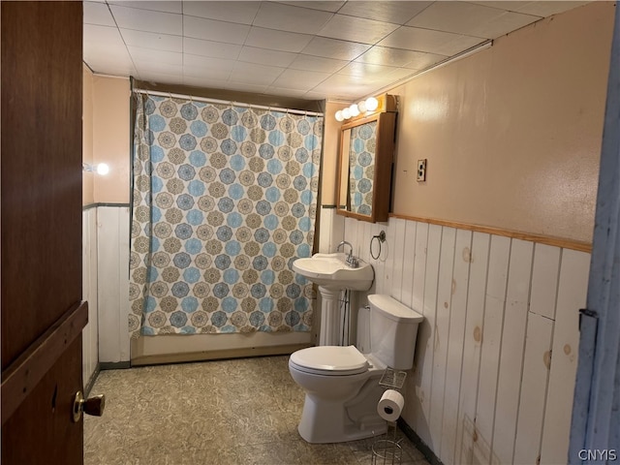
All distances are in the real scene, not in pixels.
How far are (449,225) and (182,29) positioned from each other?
1.57 meters

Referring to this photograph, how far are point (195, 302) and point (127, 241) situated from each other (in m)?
0.67

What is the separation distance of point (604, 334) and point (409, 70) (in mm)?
2110

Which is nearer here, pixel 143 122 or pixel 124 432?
pixel 124 432

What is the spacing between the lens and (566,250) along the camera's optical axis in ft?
4.75

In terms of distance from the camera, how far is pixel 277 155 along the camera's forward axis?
3.29 m

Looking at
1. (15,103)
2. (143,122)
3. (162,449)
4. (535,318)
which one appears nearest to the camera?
(15,103)

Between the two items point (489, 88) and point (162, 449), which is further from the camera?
point (162, 449)

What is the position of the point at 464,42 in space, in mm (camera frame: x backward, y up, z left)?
(-1910, 864, -701)

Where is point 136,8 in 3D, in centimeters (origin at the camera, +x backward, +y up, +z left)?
(-171, 91, 71)

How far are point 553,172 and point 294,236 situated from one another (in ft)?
7.00

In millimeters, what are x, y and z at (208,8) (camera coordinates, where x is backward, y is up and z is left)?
(-1688, 899, 406)

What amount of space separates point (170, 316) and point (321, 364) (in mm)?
1447

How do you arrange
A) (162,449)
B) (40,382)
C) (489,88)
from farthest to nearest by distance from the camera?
(162,449), (489,88), (40,382)

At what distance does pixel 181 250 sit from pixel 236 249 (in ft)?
1.35

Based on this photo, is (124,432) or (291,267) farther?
(291,267)

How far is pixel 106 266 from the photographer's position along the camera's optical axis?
3029 mm

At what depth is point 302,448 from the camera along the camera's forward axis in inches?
91.0

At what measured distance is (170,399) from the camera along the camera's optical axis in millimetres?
2758

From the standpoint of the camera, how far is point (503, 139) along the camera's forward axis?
1.79 meters

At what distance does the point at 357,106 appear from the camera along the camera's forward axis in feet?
9.65

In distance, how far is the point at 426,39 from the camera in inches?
75.1

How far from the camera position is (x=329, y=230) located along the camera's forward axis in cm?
351
